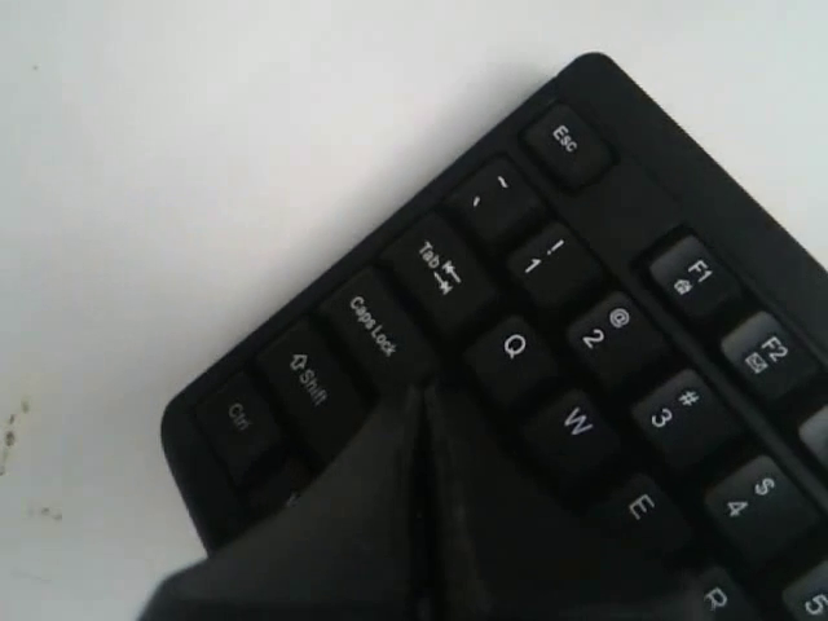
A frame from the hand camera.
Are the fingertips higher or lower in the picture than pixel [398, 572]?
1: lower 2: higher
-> 2
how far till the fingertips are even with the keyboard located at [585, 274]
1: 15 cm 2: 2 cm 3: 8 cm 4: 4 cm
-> 2
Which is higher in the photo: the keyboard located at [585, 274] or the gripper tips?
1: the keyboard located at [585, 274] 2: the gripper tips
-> 1
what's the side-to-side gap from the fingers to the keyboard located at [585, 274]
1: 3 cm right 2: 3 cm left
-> 1
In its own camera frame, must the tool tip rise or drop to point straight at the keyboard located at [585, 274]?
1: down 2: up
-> 2
